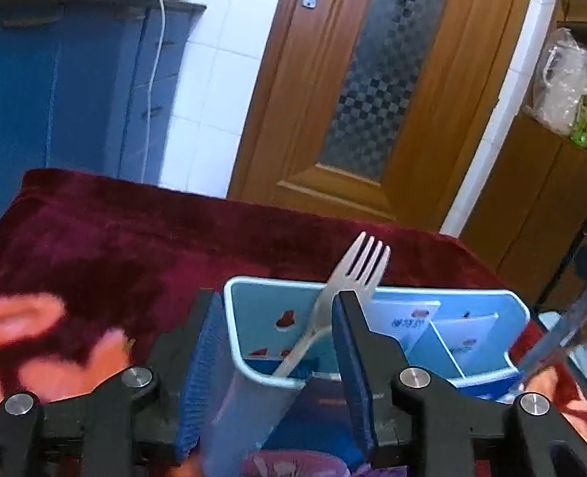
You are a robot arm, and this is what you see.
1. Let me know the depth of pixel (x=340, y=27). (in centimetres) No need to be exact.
Its depth is about 124 centimetres.
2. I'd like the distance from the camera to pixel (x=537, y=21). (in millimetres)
It's about 1123 millimetres away.
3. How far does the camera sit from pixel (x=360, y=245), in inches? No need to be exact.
Around 8 inches.
